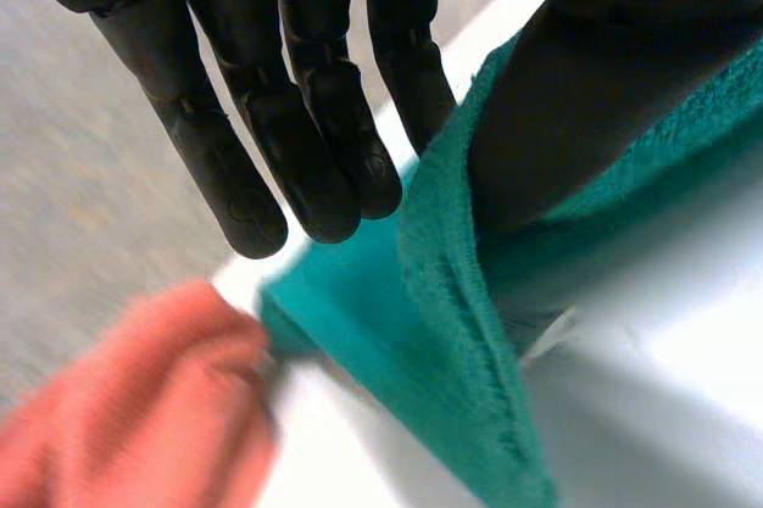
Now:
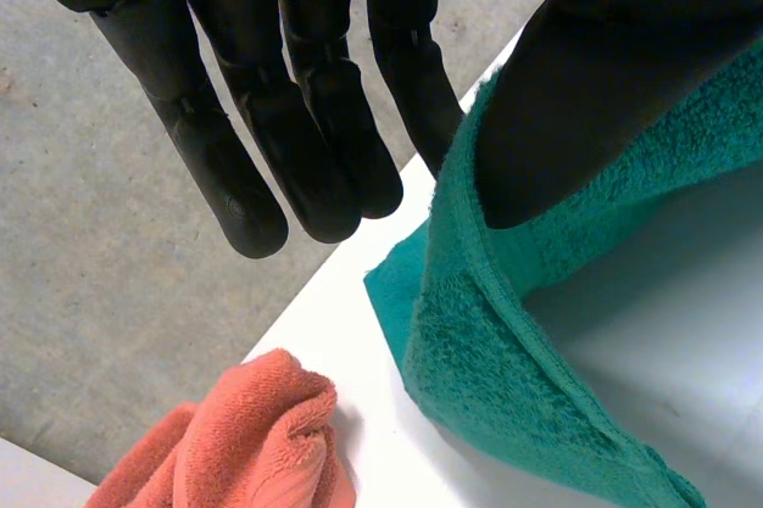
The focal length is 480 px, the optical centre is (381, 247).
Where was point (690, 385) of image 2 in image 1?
[657, 317]
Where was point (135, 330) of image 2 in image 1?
[52, 275]
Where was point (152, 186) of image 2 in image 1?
[84, 118]
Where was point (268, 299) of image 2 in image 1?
[206, 255]
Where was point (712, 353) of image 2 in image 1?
[682, 285]
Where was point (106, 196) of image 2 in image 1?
[28, 121]
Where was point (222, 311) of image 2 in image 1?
[154, 263]
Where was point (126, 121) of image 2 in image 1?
[58, 39]
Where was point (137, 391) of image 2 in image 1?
[48, 343]
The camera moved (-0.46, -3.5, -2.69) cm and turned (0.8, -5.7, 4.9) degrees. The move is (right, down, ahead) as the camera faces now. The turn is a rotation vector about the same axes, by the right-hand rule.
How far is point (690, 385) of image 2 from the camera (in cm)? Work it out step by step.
Same point in image 1: (657, 317)
Lens distortion: small
Without the rotation = (657, 317) rotated by (-0.8, 5.7, -4.9) degrees = (731, 301)
Disparity in y = 301 - 385 = -84 px
Pixels from centre = 301 - 247 = 54 px
Depth = (focal length * move down - pixels from centre * move ahead) / disparity = (480 * (-3.5) - 54 * (-2.69)) / (-84) = (-1680 - (-145.26)) / (-84) = -1534.74 / (-84) = 18.3 cm
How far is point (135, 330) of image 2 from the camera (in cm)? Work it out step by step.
Same point in image 1: (52, 275)
Lens distortion: small
Without the rotation = (52, 275) rotated by (-0.8, 5.7, -4.9) degrees = (121, 304)
Disparity in y = 304 - 330 = -26 px
Pixels from centre = 304 - 247 = 57 px
Depth = (focal length * move down - pixels from centre * move ahead) / disparity = (480 * (-3.5) - 57 * (-2.69)) / (-26) = (-1680 - (-153.33)) / (-26) = -1526.67 / (-26) = 58.7 cm
